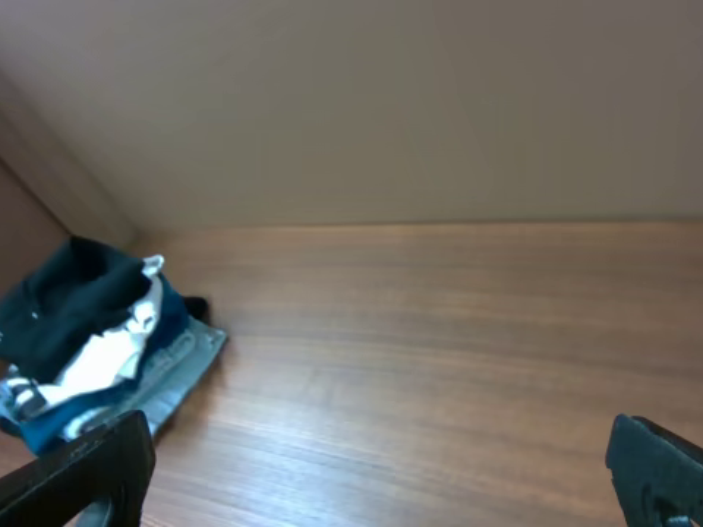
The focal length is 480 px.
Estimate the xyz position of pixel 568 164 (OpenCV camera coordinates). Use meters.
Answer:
(0.274, -0.125, 0.576)

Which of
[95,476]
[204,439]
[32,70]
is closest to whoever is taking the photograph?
[95,476]

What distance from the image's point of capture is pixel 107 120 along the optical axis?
33.69 inches

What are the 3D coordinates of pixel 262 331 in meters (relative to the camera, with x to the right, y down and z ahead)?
(-0.129, 0.100, 0.714)

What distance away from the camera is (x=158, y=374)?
667mm

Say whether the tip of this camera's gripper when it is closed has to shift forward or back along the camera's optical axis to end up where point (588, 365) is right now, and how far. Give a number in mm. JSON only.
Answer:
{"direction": "forward", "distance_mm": 391}

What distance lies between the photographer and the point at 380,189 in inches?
28.96

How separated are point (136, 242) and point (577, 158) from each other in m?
0.907

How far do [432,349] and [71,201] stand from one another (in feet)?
2.814

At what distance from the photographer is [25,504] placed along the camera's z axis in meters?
0.065

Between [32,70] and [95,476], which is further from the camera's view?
[32,70]

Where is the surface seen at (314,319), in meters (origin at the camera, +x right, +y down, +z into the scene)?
(-0.052, 0.081, 0.692)

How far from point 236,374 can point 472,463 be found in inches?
13.81

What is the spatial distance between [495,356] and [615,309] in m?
0.147

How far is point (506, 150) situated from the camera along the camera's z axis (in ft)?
1.955

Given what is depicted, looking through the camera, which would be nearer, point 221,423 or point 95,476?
point 95,476

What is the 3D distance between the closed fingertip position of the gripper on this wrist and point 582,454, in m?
0.418

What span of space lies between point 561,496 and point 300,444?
0.284 meters

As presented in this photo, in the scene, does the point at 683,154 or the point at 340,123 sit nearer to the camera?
the point at 683,154

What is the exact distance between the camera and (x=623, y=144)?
0.527m

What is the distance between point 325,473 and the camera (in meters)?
0.514

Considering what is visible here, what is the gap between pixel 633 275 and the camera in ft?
1.776

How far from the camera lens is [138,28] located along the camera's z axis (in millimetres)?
673

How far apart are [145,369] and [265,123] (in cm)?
38.3

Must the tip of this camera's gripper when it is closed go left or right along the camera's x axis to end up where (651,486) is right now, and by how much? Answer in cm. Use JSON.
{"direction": "right", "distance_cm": 4.4}

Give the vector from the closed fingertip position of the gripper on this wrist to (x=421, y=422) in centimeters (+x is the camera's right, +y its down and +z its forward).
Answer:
(6.9, 13.9, 42.0)

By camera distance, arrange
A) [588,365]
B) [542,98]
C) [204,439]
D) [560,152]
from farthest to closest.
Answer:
[204,439], [560,152], [542,98], [588,365]
